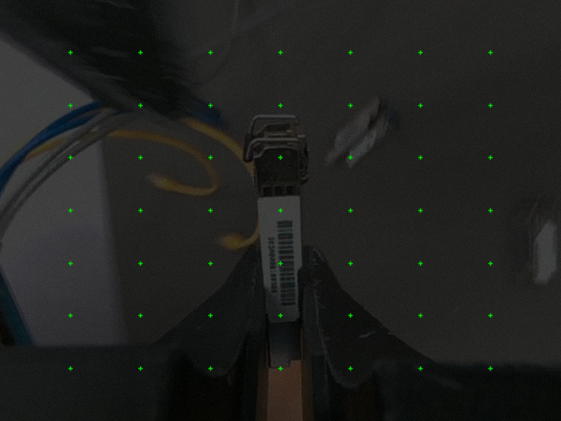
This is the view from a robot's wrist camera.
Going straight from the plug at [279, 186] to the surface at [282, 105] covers 460 mm.
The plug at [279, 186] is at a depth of 96 mm.
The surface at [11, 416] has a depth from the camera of 33 mm.
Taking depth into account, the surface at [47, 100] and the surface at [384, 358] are 787 mm apart.
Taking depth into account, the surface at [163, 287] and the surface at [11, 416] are 665 mm apart.
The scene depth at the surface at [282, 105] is 543 mm.
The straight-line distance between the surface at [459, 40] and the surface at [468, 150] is 92 mm.
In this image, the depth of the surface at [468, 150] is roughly 411 mm.
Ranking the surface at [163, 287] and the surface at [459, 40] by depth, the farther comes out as the surface at [163, 287].
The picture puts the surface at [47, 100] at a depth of 750 mm.
